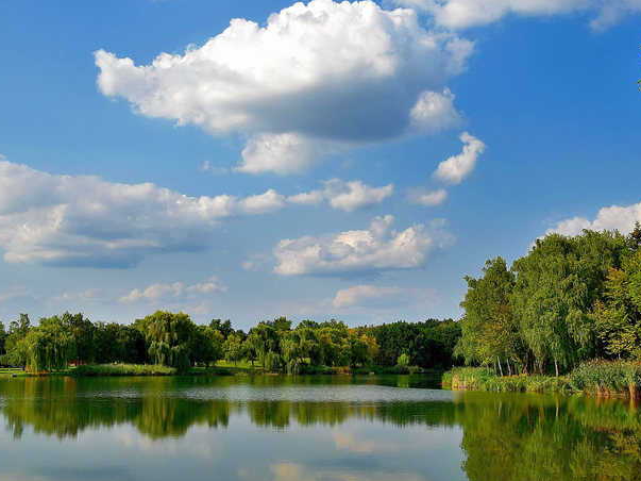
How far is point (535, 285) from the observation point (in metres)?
47.9

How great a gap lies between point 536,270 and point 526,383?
8.46 metres

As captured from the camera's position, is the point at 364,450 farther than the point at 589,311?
No

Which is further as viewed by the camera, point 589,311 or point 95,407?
point 589,311

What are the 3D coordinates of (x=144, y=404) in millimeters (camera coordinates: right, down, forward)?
(-9138, 8598, 35924)

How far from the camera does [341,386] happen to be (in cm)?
5699

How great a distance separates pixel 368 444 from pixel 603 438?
7386mm

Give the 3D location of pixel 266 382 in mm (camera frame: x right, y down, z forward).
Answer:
(-5134, 13769, 65470)

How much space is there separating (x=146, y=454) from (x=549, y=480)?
35.8ft

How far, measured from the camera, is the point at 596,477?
14.5 m

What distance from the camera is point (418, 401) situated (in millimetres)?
39613

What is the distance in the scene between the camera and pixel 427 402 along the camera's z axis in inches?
1528

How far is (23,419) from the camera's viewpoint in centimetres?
2832

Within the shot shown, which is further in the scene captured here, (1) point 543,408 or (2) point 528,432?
(1) point 543,408

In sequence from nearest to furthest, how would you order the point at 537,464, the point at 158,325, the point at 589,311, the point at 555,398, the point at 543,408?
1. the point at 537,464
2. the point at 543,408
3. the point at 555,398
4. the point at 589,311
5. the point at 158,325

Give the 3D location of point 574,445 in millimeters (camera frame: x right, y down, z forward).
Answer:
(7493, 6038, 19057)

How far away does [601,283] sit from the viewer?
47.0 metres

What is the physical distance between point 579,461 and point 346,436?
8731 mm

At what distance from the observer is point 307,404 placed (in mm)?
36750

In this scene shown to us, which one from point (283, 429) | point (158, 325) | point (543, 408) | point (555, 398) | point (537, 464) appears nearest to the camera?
point (537, 464)

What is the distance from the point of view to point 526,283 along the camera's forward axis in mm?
51337

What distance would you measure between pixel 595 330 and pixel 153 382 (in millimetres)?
39975

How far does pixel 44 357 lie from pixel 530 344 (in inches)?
2053
